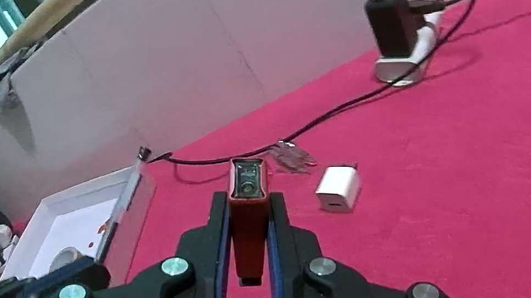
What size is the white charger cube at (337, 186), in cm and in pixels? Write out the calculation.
Actual size ≈ 3.8 cm
Endpoints: (337, 165), (337, 211)
Size in the image = 211 - 165 = 46 px
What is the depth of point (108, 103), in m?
0.470
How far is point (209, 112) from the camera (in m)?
0.481
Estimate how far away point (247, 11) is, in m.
0.416
